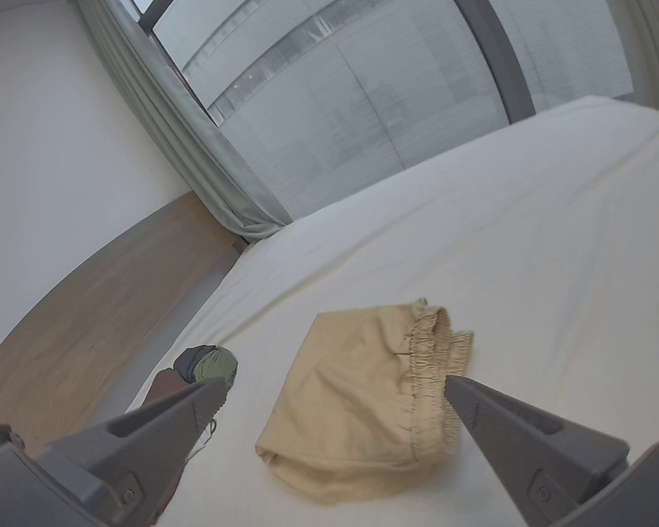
measured depth of the surface at column 354, row 444 - 197 millimeters
lens-to-surface at column 251, row 372 distance - 438 millimeters
spatial distance the surface at column 354, row 444 to the surface at column 352, row 201 - 912 millimeters
the surface at column 489, row 370 camera depth - 210 millimeters
